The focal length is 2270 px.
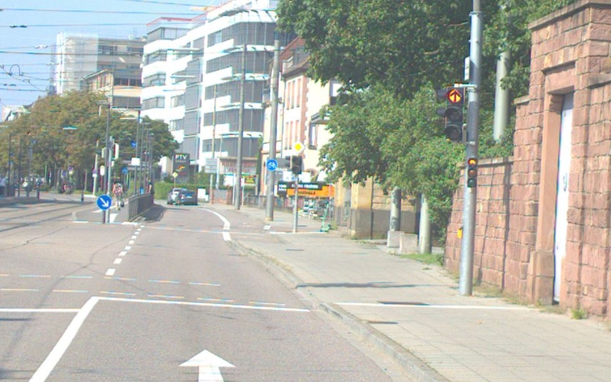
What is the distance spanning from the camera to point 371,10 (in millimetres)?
45147

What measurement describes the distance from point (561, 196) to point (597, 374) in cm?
1339

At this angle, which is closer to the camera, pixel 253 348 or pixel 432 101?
pixel 253 348

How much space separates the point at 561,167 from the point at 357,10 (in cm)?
1458

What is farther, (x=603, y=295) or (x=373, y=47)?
(x=373, y=47)

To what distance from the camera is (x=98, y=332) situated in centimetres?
2329

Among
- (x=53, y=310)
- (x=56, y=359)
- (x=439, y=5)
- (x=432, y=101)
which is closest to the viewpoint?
(x=56, y=359)

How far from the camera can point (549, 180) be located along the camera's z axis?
31901 mm

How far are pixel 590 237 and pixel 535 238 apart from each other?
17.0 feet

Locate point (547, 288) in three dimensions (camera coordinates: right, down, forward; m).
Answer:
(3.35, 1.34, 31.43)

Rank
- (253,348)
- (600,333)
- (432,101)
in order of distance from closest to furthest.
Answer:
(253,348) < (600,333) < (432,101)

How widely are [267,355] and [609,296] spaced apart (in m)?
7.41

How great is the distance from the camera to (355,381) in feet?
60.7

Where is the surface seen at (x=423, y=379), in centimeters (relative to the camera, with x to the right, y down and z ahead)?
(98, 155, 1880)

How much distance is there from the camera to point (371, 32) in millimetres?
45919

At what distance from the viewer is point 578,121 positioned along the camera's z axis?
31198mm

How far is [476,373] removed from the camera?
59.1 feet

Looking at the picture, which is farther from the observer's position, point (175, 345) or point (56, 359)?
point (175, 345)

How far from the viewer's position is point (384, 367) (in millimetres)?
19948

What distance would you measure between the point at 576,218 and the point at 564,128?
124 centimetres

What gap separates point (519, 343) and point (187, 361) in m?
3.33

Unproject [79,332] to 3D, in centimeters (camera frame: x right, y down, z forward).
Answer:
(-231, 144, 2308)

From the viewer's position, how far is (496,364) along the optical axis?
18.9 m
